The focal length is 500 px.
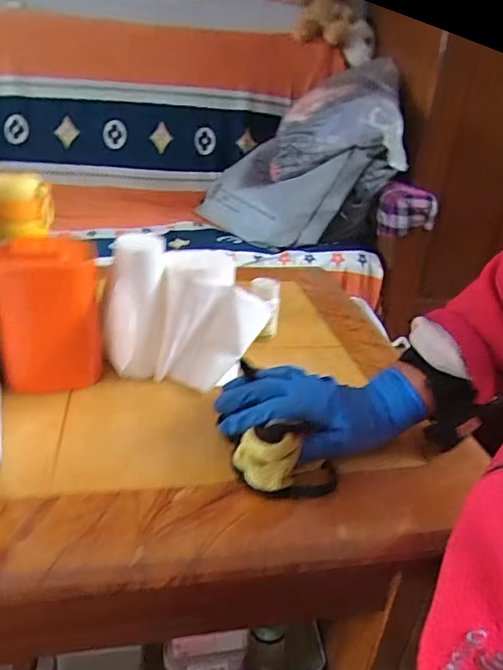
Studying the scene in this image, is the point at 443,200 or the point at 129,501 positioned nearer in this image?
the point at 129,501

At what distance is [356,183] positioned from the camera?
1.323m

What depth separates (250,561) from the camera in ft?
1.262

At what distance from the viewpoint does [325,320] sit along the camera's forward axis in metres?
0.751

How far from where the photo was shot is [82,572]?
1.190ft

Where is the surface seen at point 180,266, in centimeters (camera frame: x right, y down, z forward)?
(-7.7, -7.5, 54.5)

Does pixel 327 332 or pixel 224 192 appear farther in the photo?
pixel 224 192

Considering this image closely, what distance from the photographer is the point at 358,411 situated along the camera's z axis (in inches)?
18.16

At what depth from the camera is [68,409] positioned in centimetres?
51.8

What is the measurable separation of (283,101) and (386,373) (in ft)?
4.389

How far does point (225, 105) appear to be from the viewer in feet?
5.048

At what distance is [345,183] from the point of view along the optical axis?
1.287 m

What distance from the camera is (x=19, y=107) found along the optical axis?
144.5cm

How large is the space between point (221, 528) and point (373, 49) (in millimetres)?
1533

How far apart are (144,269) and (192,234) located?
0.882 metres

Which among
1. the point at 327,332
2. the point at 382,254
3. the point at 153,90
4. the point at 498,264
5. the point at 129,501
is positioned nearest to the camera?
the point at 129,501

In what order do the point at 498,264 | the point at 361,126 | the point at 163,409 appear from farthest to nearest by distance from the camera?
the point at 361,126 → the point at 163,409 → the point at 498,264

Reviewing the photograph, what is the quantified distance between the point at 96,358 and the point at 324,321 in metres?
0.344

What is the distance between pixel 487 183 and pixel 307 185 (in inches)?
21.06

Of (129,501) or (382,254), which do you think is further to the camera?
(382,254)

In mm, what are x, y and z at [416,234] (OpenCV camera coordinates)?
(444, -270, 1347)

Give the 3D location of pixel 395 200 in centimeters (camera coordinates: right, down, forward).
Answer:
(36.3, -34.1, 126.6)

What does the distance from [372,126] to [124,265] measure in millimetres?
932
